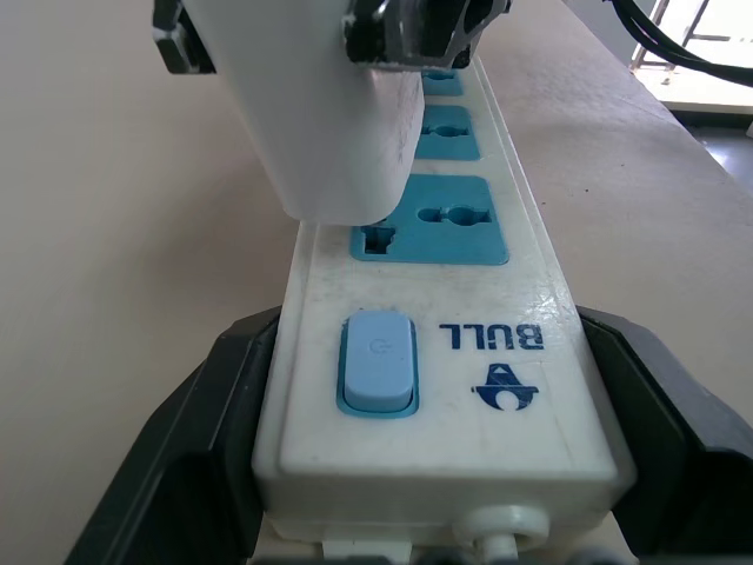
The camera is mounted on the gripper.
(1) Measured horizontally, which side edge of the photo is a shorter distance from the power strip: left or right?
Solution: right
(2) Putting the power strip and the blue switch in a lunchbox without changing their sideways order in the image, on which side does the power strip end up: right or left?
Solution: right
